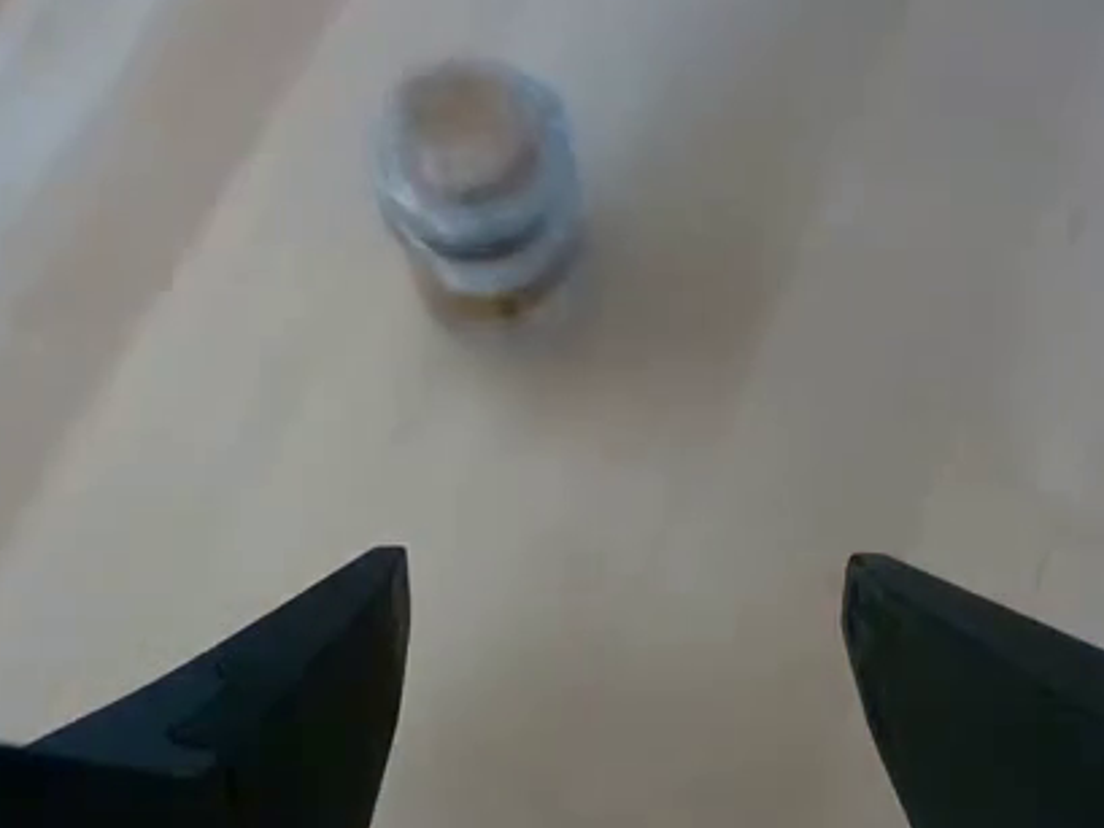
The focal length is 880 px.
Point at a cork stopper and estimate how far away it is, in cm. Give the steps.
Pixel: (468, 125)
Edges: (400, 133), (538, 133)
Size in pixels = 538 − 400 = 138 px
Physical size ≈ 2.5 cm
Depth = focal length × physical size ÷ size in pixels = 880 × 2.5 ÷ 138 = 15.9 cm
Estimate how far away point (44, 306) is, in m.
0.22
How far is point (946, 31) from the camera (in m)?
0.22
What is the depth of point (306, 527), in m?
0.20
